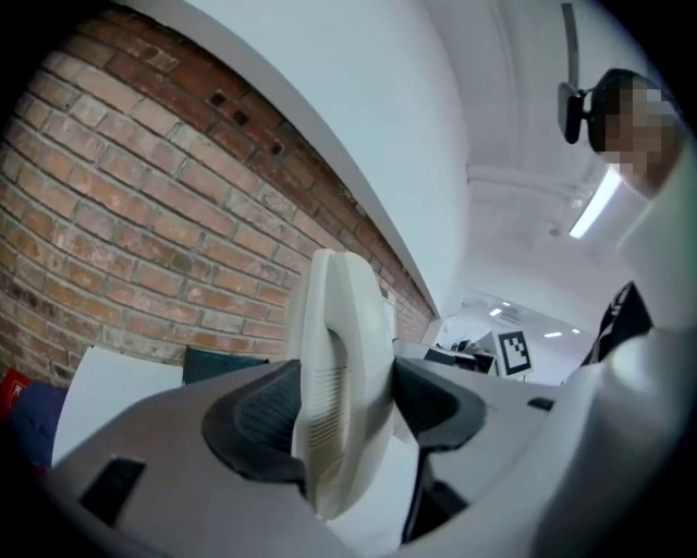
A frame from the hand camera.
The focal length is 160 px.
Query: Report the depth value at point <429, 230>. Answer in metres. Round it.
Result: around 0.89m
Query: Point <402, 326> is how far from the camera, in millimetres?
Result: around 1491mm
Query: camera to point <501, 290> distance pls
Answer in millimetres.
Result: around 2176mm
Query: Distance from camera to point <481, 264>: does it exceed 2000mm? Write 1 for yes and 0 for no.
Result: 1
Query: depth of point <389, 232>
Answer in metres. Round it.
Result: around 0.67m
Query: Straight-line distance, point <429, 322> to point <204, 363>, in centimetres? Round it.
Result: around 288cm
